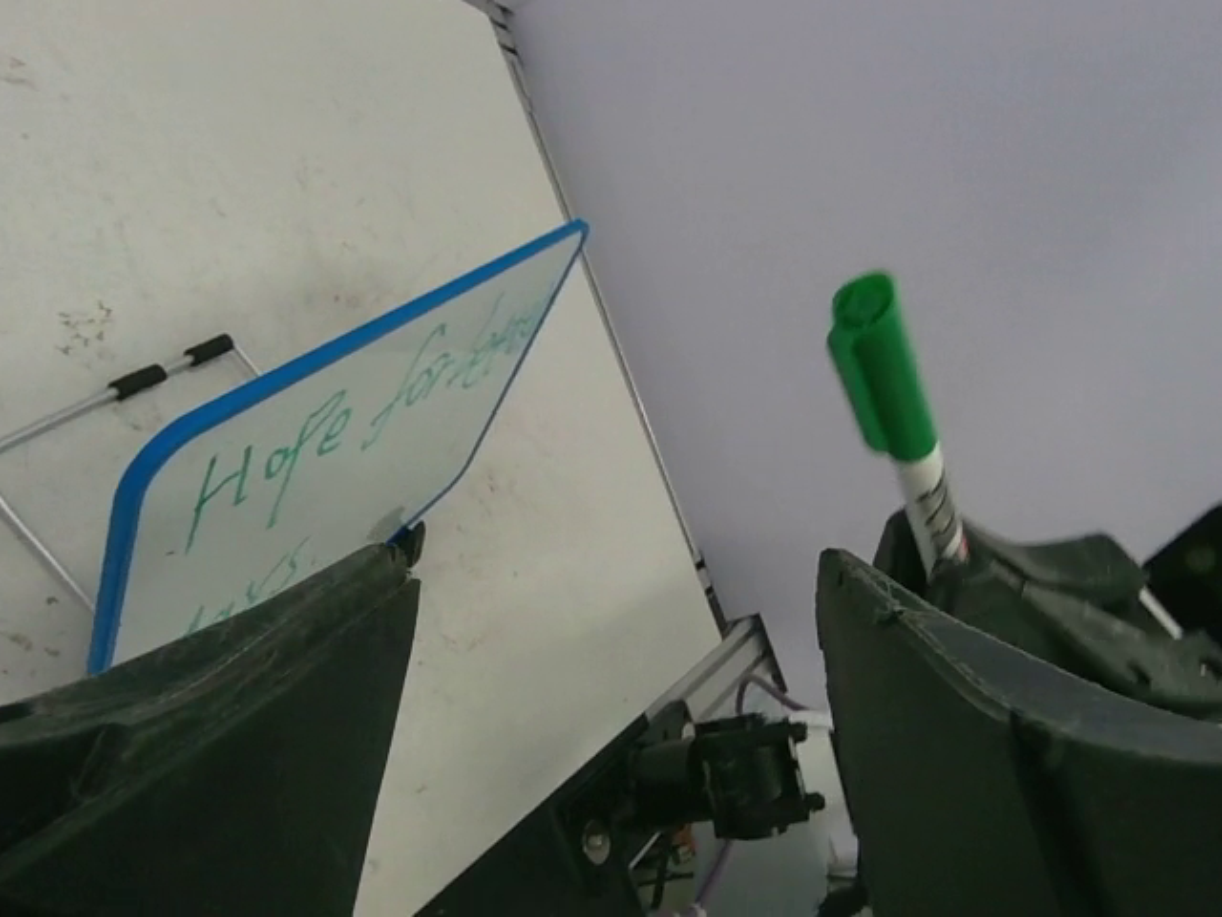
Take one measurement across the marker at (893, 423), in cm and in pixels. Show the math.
Real span ~ 1.3 cm
Edge pixels: (862, 433), (930, 413)
Span in pixels = sqrt((930 - 862)**2 + (433 - 413)**2) = 71 px
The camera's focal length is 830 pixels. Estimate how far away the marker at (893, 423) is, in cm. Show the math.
Depth = focal length * real span / span in pixels = 830 * 1.3 / 71 = 15.2 cm
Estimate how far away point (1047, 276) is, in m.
0.72
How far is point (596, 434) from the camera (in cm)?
77.3
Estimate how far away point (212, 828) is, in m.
0.08
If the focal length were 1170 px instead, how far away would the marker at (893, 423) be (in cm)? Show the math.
Depth = focal length * real span / span in pixels = 1170 * 1.3 / 71 = 21.4 cm
